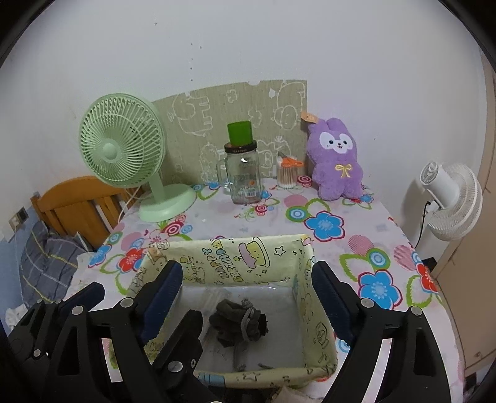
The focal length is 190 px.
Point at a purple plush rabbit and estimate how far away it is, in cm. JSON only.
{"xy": [336, 161], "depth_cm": 39.5}
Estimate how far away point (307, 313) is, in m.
0.168
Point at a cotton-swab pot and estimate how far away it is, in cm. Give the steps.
Location: (287, 172)
Edge pixels: (276, 172), (297, 172)
Size in pixels = 297 - 276 = 21 px
Physical size ≈ 5.4 cm
Depth = focal length × physical size / size in pixels = 190 × 5.4 / 21 = 48.9 cm
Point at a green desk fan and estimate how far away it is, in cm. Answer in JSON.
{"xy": [124, 155], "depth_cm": 29.8}
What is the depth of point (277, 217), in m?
0.397
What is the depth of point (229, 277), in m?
0.241
